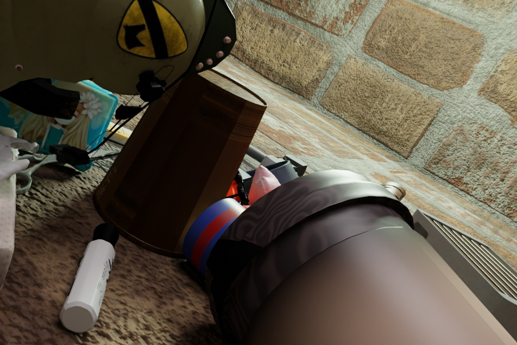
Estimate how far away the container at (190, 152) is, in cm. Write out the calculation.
Edges: (232, 78), (129, 240)
Physical size ≈ 19.8 cm
Size in the image = √((232 − 129)² + (240 − 78)²) = 192 px
Focal length ≈ 500 px
Distance from the camera = focal length × physical size ÷ size in the image = 500 × 19.8 ÷ 192 = 51.6 cm
